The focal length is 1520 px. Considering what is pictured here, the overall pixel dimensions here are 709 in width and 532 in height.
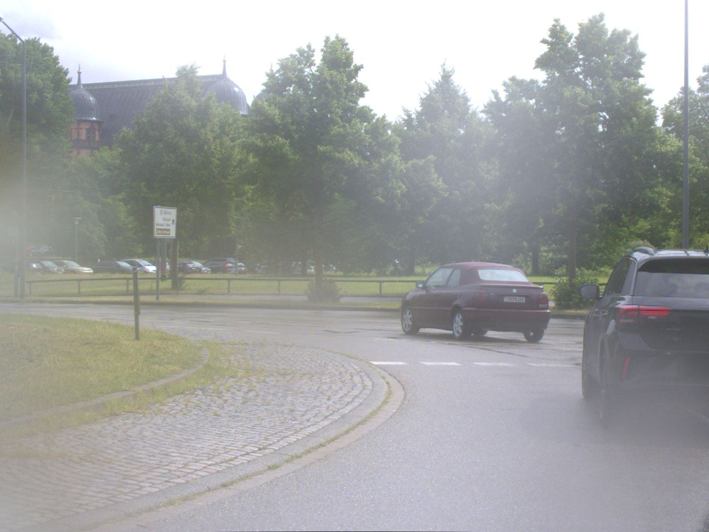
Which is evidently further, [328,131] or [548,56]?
[328,131]

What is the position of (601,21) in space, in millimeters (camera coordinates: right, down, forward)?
(7622, -7504, 46990)

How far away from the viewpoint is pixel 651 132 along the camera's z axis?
148 ft

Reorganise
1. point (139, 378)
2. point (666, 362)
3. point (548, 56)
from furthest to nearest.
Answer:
point (548, 56), point (139, 378), point (666, 362)

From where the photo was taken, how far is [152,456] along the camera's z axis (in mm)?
9830

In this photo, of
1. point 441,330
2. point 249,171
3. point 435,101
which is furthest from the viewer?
point 435,101

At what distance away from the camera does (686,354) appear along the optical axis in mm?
12183

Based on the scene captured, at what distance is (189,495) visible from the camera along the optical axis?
8.88 m

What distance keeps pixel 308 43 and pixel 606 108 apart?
12.6 m

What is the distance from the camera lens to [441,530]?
7.98 meters

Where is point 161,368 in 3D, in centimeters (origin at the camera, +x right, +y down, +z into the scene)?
(-194, 103, 1526)

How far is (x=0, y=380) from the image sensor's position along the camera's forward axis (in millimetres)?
13495

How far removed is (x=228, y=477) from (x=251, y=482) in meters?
0.15

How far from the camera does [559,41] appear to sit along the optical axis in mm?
46520

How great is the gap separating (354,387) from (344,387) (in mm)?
226

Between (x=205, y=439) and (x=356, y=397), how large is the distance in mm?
3554

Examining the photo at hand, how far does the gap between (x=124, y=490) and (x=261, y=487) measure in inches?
35.6

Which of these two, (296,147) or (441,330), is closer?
(441,330)

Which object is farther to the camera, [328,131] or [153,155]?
[153,155]

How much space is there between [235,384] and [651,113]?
3275 cm

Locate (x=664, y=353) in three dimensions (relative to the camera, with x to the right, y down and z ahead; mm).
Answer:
(2486, 696, 12212)

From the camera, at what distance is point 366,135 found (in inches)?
2049

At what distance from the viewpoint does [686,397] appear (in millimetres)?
12174
